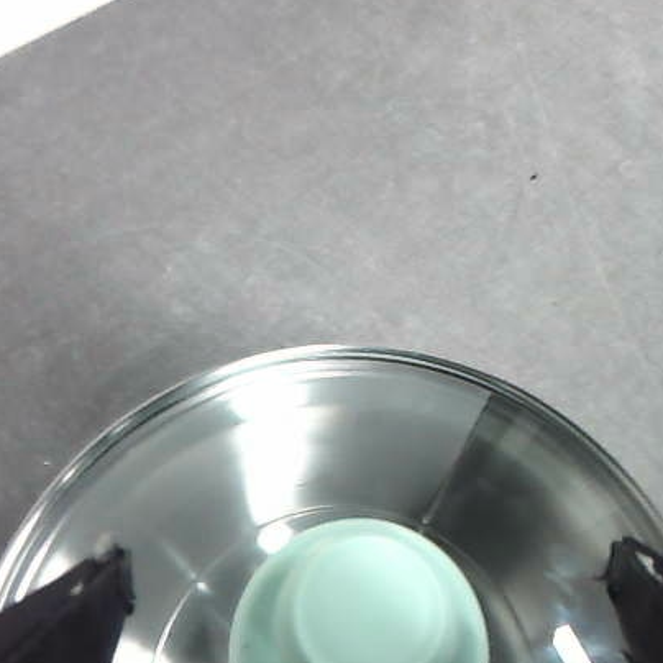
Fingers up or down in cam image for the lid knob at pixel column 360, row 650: down
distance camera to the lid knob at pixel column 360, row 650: 12 centimetres
